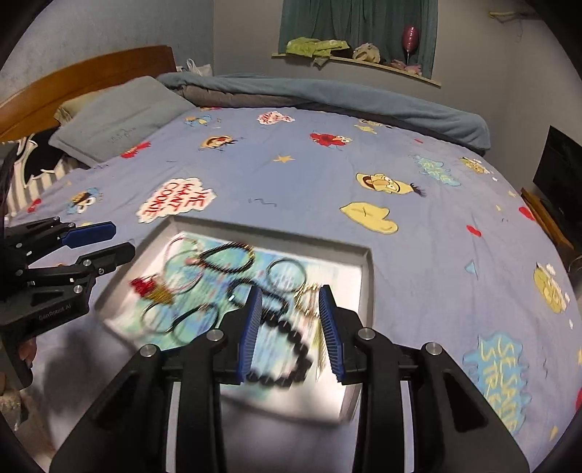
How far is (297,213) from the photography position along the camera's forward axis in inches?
14.07

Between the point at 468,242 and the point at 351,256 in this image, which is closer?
the point at 351,256

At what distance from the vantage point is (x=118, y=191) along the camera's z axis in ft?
1.366

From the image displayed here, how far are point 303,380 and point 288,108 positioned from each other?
1.049 meters

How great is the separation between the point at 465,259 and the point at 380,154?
399mm

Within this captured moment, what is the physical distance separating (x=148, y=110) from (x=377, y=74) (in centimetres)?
187.0

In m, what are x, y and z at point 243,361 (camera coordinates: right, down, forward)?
(-0.016, 0.043, 0.069)

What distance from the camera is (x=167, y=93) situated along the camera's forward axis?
0.877 metres

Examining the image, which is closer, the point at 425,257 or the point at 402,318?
the point at 402,318

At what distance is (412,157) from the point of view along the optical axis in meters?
0.569

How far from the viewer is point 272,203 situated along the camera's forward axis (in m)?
0.378

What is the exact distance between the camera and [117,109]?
63.0 centimetres

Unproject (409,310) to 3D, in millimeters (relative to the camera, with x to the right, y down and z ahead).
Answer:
(138, 83, 220)

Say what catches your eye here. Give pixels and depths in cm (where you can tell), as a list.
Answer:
- rolled blue blanket (327, 91): 86.9 cm
- silver ring (285, 273)
- dark red bead bracelet (227, 257)
- big black bead bracelet (287, 351)
- grey tray (366, 269): 24.3 cm
- red-and-gold charm (151, 287): 24.6 cm

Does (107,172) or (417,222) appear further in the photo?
(107,172)

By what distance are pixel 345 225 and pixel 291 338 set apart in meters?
0.194

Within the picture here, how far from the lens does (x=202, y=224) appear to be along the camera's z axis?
0.990ft

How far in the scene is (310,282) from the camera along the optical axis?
25.5 cm
